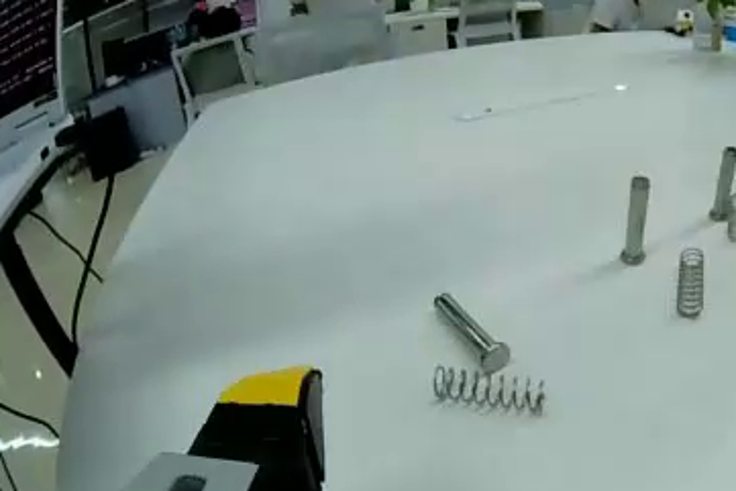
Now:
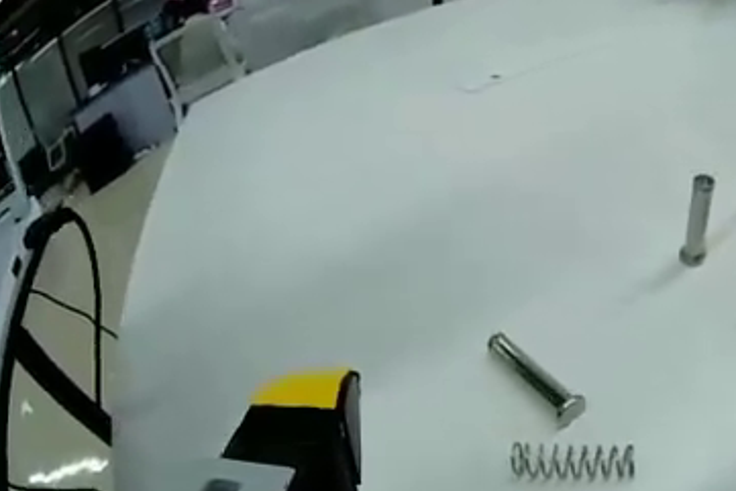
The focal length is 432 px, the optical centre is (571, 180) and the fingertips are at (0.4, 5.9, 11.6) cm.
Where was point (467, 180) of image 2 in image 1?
[448, 190]
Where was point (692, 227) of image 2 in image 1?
[630, 226]
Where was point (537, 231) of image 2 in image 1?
[498, 230]
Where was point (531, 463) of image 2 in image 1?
[451, 388]
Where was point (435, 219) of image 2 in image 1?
[412, 217]
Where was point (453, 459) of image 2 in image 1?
[384, 386]
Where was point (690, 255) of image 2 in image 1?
[629, 256]
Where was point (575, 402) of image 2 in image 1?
[499, 348]
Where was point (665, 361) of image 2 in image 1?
[591, 335]
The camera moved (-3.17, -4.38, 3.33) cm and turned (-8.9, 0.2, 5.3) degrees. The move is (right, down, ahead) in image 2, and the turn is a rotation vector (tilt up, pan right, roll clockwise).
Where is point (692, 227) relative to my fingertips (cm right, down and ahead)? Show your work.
In image 1: (630, 226)
Lens distortion: small
Without the rotation = (630, 226) rotated by (8.9, -0.2, -5.3) degrees = (629, 153)
Disparity in y = 153 - 227 = -74 px
Pixels from centre = 153 - 180 = -27 px
Depth = (focal length * move down - pixels from centre * move ahead) / disparity = (432 * (-4.38) - (-27) * 3.33) / (-74) = (-1892.16 - (-89.91)) / (-74) = -1802.25 / (-74) = 24.4 cm
Right of the camera ≈ 7.0 cm
Down from the camera ≈ 2.7 cm
From the fingertips = (right, down, depth) - fingertips = (7.0, 2.7, 24.4) - (0.4, 5.9, 11.6) = (6.6, -3.2, 12.8) cm
Is that point where the fingertips would close? no
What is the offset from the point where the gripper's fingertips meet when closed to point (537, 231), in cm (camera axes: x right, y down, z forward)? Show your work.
In image 1: (498, 230)
Lens distortion: small
Without the rotation = (498, 230) rotated by (8.9, -0.2, -5.3) degrees = (499, 169)
Disparity in y = 169 - 231 = -62 px
Pixels from centre = 169 - 180 = -11 px
Depth = (focal length * move down - pixels from centre * move ahead) / disparity = (432 * (-4.38) - (-11) * 3.33) / (-62) = (-1892.16 - (-36.63)) / (-62) = -1855.53 / (-62) = 29.9 cm
Right of the camera = (x - centre x) * depth / focal length = (537 - 571) * 29.9 / 432 = -2.4 cm
Down from the camera = (y - centre y) * depth / focal length = (231 - 180) * 29.9 / 432 = 3.5 cm
From the fingertips = (right, down, depth) - fingertips = (-2.4, 3.5, 29.9) - (0.4, 5.9, 11.6) = (-2.8, -2.4, 18.3) cm
Is that point where the fingertips would close? no
